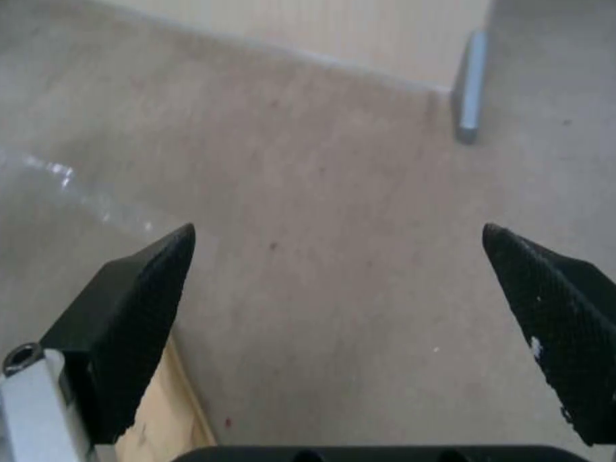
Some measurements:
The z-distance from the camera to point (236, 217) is 51.1 cm.
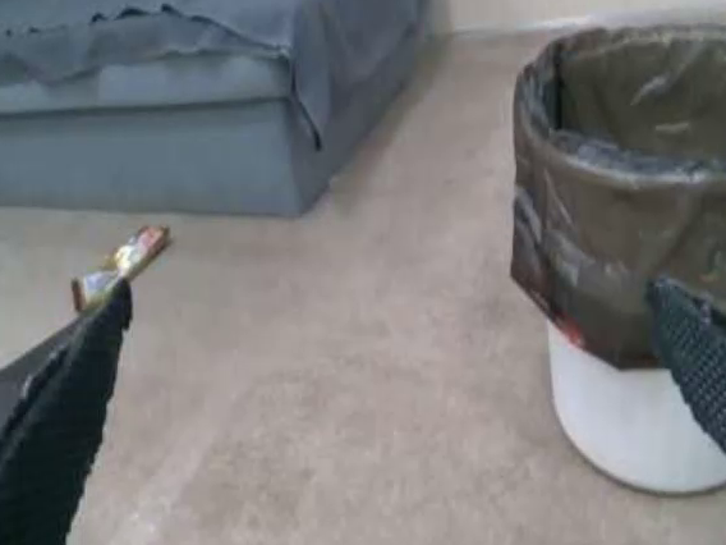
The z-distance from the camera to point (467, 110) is 134.7 cm.
